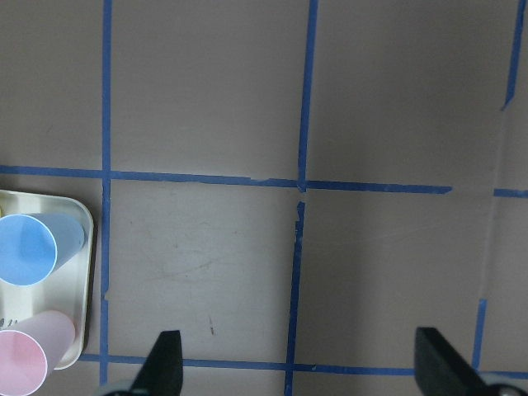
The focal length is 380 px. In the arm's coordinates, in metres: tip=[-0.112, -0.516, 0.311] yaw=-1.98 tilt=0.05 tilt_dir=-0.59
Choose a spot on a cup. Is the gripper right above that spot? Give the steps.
Cup: pixel (39, 242)
Spot straight below the gripper: (276, 230)
Offset right in the picture ≈ -0.284 m
Offset up in the picture ≈ -0.008 m
Picture right, in the arm's axes = (cos(yaw), sin(yaw)) = (cos(-1.98), sin(-1.98)) = (-0.398, -0.917)
Picture up, in the arm's axes = (-sin(yaw), cos(yaw)) = (0.917, -0.398)
Move = offset right × picture right + offset up × picture up = -0.284 × (-0.398, -0.917) + (-0.008) × (0.917, -0.398) = (0.106, 0.264) m
Goal = tip + move = (-0.112, -0.516) + (0.106, 0.264) = (-0.006, -0.252) m
Length of the move = √(0.106² + 0.264²) = 0.284 m
Lined up (within 0.02 m)? 0.284 ≥ 0.02, so no
